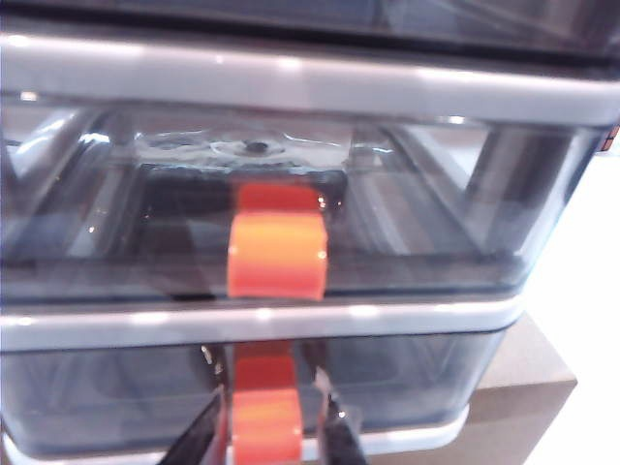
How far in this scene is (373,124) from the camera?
8.2 cm

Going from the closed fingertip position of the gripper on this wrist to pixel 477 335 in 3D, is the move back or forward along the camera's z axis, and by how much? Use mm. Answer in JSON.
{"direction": "forward", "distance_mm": 24}

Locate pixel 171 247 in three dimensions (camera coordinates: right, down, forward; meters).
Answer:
(-0.031, 0.003, 0.095)

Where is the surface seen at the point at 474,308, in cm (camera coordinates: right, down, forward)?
(3.9, 1.9, 10.9)

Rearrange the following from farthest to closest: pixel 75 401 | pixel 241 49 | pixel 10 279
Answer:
pixel 75 401
pixel 10 279
pixel 241 49

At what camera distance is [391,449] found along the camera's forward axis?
0.442ft

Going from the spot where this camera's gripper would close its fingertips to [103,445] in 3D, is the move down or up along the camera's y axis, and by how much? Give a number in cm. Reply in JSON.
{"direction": "down", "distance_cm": 2.1}

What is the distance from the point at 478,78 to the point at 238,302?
66mm

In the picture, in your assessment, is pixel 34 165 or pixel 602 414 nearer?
pixel 34 165

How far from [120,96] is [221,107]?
1.5cm

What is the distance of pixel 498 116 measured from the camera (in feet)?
0.272

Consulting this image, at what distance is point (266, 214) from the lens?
8.5cm

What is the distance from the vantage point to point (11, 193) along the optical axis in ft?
0.275

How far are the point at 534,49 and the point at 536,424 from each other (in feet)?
0.486

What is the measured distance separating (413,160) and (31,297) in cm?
8.5

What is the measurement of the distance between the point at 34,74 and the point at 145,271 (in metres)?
0.044

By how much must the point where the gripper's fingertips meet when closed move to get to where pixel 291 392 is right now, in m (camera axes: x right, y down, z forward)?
(0.003, 0.001, 0.013)

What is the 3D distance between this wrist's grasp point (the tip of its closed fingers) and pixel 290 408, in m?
0.011

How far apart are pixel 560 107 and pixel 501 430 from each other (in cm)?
13.4

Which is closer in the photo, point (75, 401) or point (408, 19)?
point (408, 19)

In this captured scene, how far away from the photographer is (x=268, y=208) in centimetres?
8.6

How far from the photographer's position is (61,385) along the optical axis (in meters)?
0.111

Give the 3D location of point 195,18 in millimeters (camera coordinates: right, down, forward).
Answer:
(-18, -32, 66)

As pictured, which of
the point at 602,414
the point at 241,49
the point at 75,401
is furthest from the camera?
the point at 602,414

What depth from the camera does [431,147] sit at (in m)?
0.091

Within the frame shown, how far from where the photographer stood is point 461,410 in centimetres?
13.9
